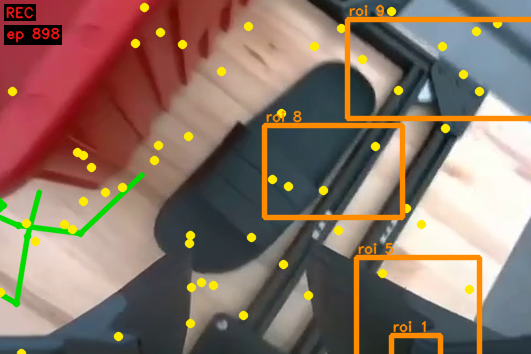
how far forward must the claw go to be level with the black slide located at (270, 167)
Roughly 175 millimeters.
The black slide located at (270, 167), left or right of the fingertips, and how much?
28 millimeters right.
